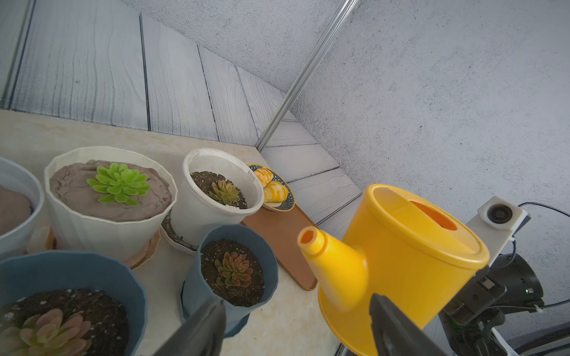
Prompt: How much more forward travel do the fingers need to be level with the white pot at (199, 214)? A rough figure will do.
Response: ~9 inches

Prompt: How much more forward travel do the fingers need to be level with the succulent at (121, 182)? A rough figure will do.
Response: ~7 inches

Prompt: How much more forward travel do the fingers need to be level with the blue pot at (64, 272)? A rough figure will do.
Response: ~3 inches

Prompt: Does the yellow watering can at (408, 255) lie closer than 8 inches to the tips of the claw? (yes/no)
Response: yes

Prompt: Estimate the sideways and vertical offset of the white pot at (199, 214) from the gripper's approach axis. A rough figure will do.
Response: left 7 inches, down 4 inches

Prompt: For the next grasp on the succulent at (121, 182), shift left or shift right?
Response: left

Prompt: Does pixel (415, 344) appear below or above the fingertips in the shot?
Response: below

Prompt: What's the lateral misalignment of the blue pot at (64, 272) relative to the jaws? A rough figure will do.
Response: left 9 inches

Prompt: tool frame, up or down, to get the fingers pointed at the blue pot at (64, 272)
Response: down

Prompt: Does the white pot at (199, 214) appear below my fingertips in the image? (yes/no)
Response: no

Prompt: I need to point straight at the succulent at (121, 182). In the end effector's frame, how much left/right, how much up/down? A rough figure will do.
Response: left 9 inches, down 1 inch

